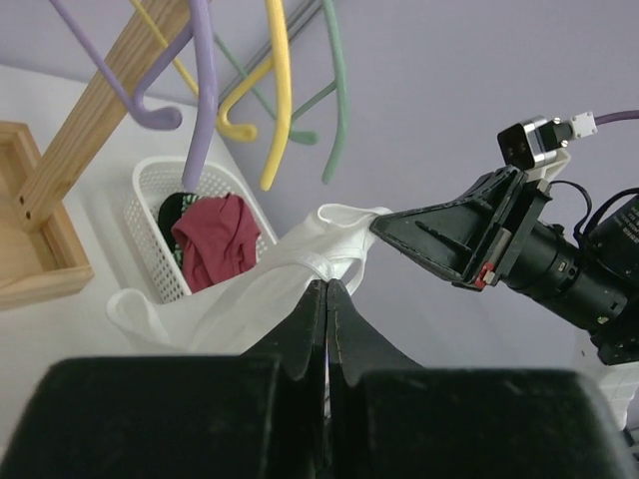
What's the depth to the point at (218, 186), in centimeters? 75.4 cm
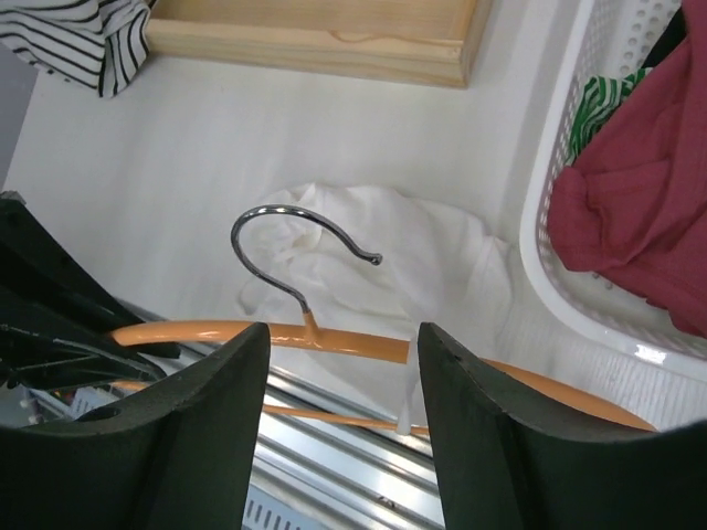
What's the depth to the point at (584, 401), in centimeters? 19.1 cm
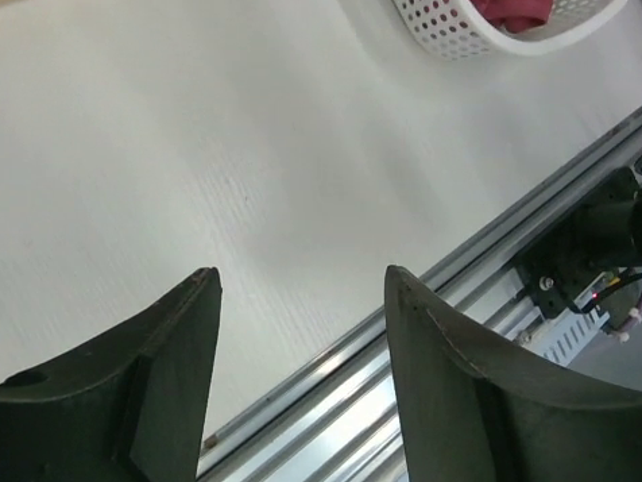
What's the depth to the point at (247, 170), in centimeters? 37.8 cm
